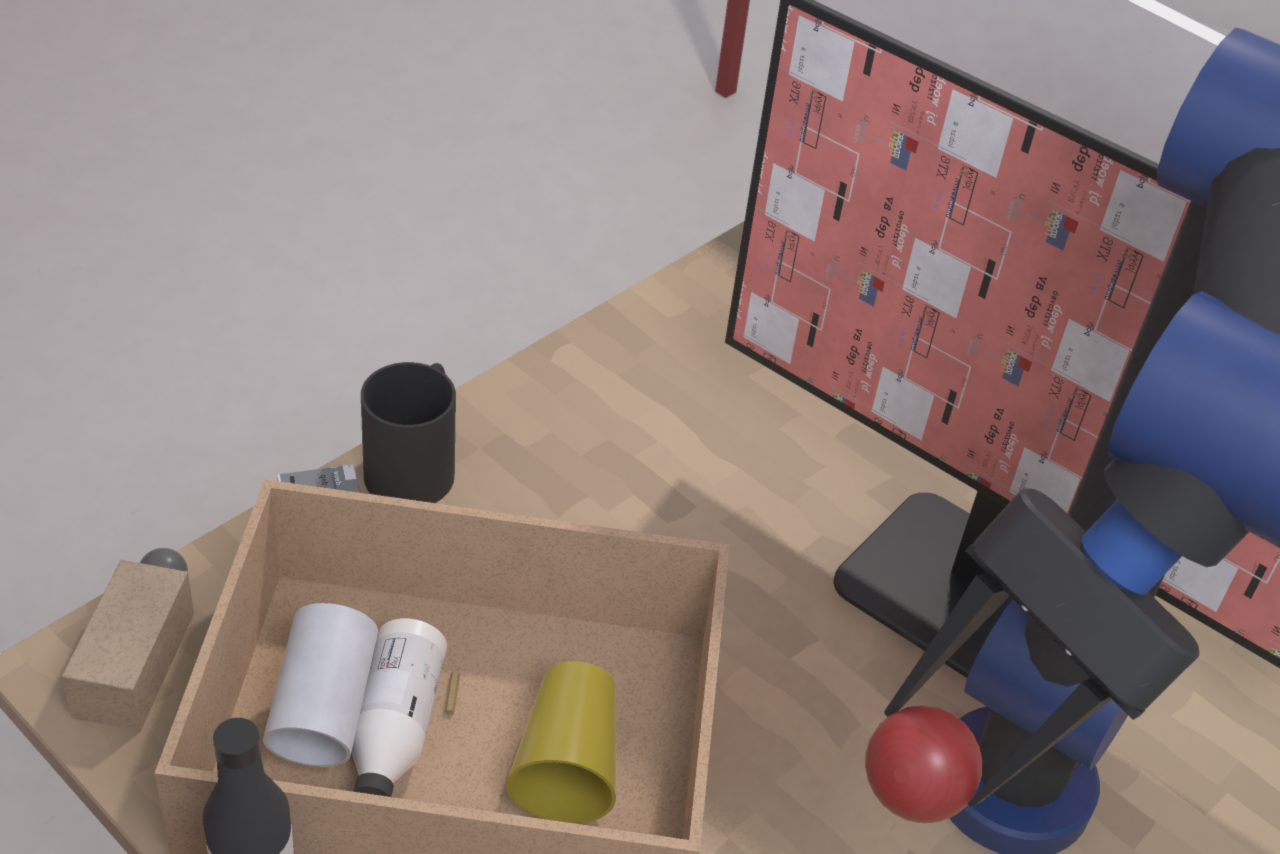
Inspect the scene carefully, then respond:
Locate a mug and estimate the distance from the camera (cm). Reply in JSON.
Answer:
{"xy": [321, 685], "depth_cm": 134.3}

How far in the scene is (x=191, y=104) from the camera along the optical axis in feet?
11.15

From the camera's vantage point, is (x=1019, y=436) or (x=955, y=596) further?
(x=955, y=596)

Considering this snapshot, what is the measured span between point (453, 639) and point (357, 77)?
223.7 cm

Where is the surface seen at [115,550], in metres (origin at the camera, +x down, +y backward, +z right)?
(0.185, -2.577, -0.785)

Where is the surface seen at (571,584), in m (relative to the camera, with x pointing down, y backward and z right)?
(0.138, -1.504, -0.060)

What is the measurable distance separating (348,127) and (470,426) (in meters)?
1.83

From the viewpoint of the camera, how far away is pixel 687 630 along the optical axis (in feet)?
5.02

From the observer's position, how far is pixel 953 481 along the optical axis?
170.6 centimetres

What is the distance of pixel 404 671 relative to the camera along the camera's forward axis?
1407 millimetres

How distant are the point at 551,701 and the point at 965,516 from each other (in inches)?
19.45

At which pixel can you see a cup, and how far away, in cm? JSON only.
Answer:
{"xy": [568, 737], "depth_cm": 134.4}

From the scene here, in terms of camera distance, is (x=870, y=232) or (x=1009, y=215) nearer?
(x=1009, y=215)

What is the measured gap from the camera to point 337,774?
4.594 feet

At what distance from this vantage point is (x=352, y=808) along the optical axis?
125.5 cm

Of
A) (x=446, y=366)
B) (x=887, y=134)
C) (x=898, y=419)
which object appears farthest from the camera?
(x=446, y=366)

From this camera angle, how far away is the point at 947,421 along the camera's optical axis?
1494 mm

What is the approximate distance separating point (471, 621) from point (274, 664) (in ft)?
0.57

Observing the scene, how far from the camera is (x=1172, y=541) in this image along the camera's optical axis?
0.91 m
